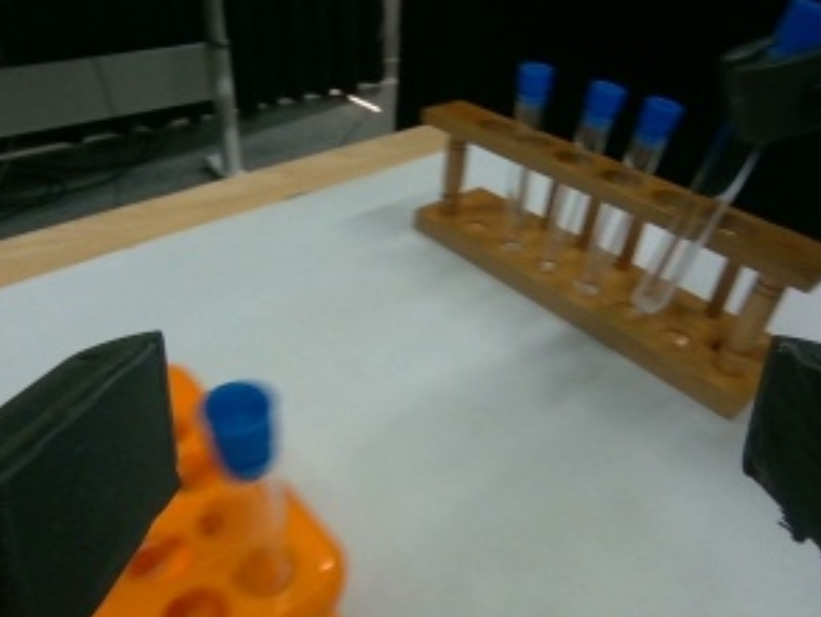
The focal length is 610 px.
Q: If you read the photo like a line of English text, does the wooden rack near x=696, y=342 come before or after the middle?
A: After
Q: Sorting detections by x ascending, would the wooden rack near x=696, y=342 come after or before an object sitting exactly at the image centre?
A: After
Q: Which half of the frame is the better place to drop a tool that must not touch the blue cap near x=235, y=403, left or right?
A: Right
